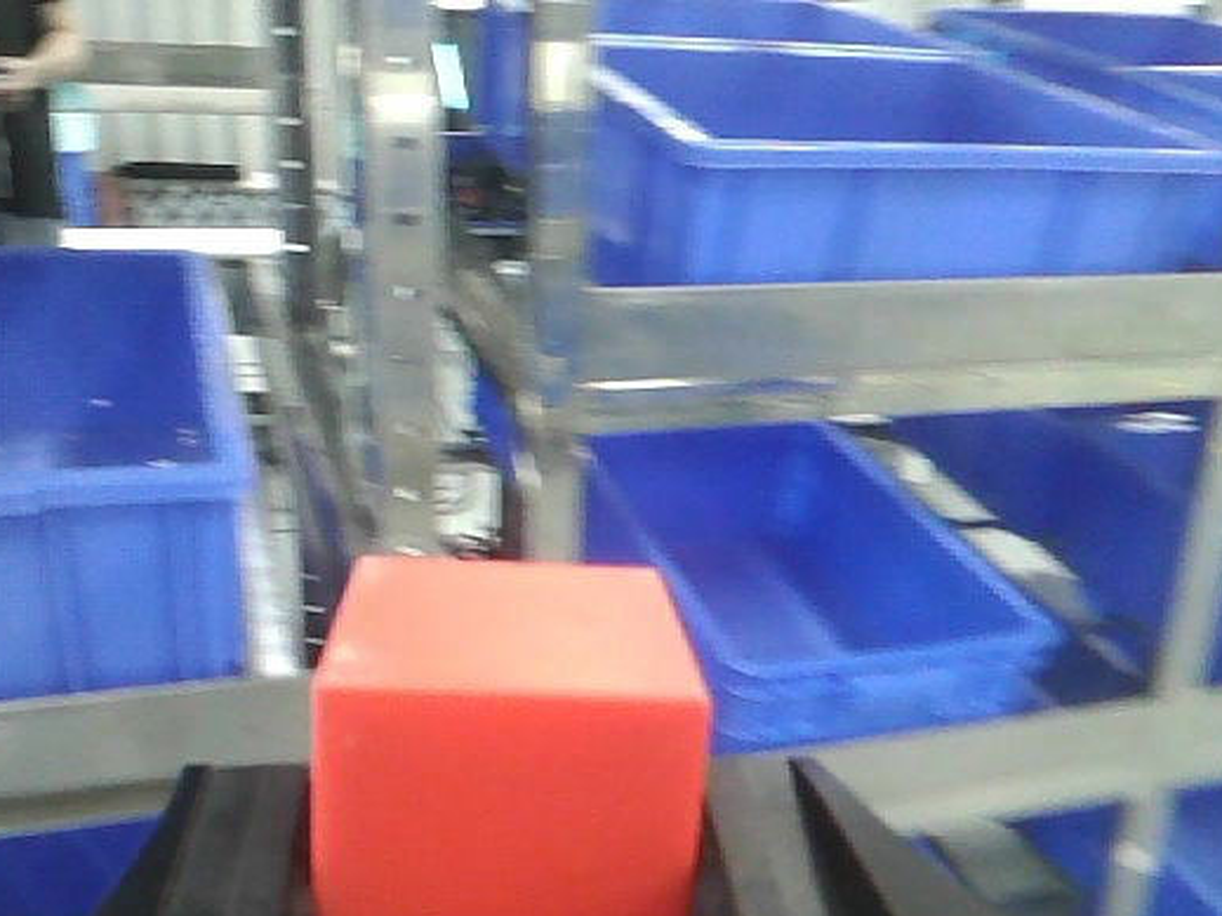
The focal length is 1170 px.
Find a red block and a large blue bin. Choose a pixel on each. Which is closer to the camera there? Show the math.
Red block: at (514, 712), depth ~ 9.7 cm
Large blue bin: at (749, 166), depth ~ 84.7 cm
Depths: 9.7 < 84.7
Closer: red block
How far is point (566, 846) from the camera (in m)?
0.10
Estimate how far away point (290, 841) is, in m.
0.10
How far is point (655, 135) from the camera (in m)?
0.87
